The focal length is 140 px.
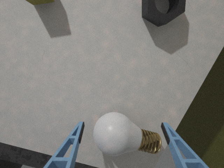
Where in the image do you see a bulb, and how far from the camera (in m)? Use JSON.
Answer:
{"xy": [123, 136], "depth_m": 0.145}

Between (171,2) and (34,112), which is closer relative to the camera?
(171,2)

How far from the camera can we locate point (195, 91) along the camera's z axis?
0.189m

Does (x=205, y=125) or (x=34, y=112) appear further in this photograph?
(x=205, y=125)

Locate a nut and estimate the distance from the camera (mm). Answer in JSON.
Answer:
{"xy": [160, 17], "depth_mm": 141}

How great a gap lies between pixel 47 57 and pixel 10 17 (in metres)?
0.053

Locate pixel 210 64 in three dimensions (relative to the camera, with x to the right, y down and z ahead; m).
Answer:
(0.126, -0.025, 0.181)

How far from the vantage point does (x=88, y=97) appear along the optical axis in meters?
0.177

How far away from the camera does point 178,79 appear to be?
18.2 centimetres

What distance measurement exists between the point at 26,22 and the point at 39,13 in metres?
0.017

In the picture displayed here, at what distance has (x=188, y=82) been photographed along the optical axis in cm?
18.4

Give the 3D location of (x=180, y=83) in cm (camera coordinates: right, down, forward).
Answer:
(8.9, -0.1, 18.4)

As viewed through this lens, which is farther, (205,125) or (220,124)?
(205,125)

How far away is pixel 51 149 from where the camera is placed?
7.56 inches

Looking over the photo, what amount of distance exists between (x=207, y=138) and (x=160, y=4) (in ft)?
1.583

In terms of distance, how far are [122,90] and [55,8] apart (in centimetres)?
11.9

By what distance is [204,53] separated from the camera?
176 mm

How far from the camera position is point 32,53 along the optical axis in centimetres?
15.8

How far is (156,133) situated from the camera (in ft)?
0.577
